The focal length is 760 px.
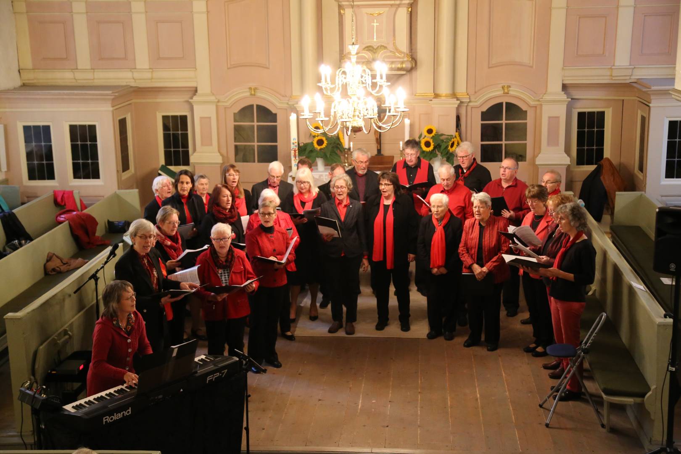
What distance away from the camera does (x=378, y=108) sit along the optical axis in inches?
387

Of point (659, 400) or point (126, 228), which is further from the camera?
point (126, 228)

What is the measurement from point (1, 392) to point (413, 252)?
11.9ft

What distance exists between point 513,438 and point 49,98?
7766mm

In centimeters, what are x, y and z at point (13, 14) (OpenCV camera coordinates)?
(-453, -294, 1055)

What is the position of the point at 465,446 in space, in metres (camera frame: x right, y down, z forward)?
(0.82, 1.45, 5.02)

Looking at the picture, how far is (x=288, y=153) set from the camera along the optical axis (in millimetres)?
10820

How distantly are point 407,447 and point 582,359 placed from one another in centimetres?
138

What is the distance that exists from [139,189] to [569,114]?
20.5 feet

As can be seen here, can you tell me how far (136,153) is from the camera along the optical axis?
11.1 m

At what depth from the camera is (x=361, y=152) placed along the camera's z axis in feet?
24.5

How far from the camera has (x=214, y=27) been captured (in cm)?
1051

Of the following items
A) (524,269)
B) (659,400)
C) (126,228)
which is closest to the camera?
(659,400)

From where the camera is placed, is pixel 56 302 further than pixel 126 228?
No

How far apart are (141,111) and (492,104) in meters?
5.00

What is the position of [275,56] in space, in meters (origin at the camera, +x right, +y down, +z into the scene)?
(-0.90, -2.36, 10.54)

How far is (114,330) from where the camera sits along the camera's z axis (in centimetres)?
454

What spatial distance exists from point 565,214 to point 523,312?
2066 mm

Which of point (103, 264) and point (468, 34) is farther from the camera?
point (468, 34)

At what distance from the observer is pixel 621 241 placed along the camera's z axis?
8141 millimetres

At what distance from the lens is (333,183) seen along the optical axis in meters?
6.83

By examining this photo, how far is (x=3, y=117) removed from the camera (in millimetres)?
10164

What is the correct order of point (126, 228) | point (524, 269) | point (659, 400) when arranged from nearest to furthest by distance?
point (659, 400), point (524, 269), point (126, 228)
